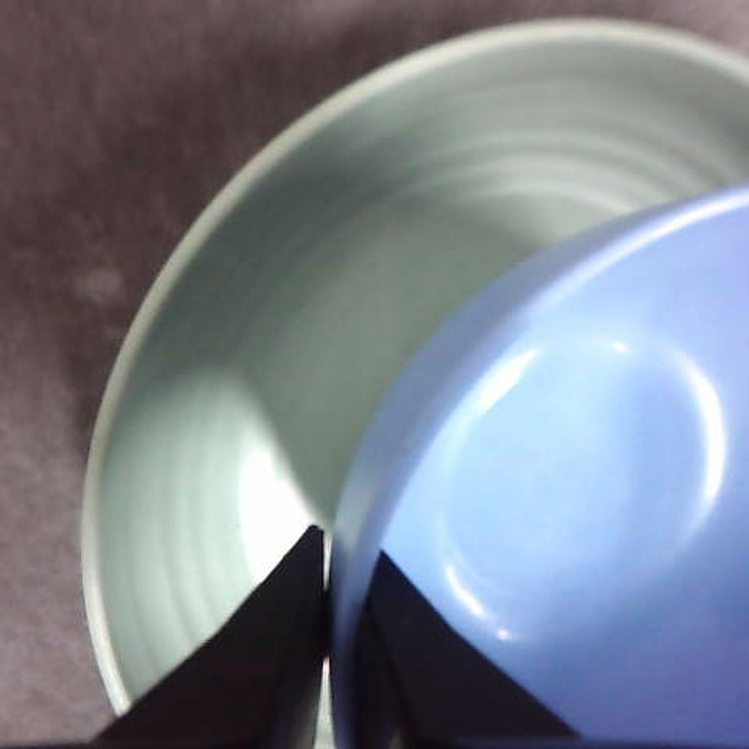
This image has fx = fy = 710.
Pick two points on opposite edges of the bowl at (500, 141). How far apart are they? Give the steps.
Real span: about 14.8 cm
Edges: (82, 514), (695, 39)
Span in the image = sqrt((695 - 82)^2 + (514 - 39)^2) = 775 px
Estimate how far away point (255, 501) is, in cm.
15.6
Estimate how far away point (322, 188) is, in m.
0.146
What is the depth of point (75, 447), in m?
0.151
